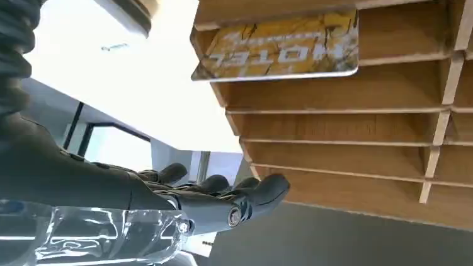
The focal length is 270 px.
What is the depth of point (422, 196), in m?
0.156
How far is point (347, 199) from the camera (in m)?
0.181
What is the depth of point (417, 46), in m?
0.104
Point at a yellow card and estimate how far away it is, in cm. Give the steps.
Location: (277, 46)
Edge pixels: (204, 49), (358, 41)
Apparent size = sqrt((358 - 204)^2 + (49 - 41)^2) = 154 px
Actual size ≈ 5.5 cm
Distance = focal length * actual size / apparent size = 270 * 5.5 / 154 = 9.6 cm
